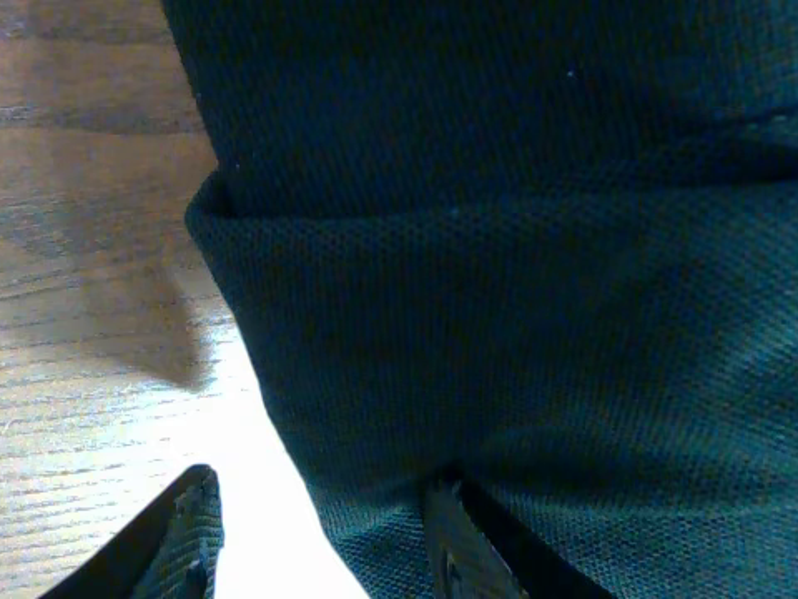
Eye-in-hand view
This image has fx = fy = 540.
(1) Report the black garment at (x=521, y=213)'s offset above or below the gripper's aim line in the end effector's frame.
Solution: 4.8 cm up.
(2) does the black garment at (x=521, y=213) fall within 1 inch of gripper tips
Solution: No.
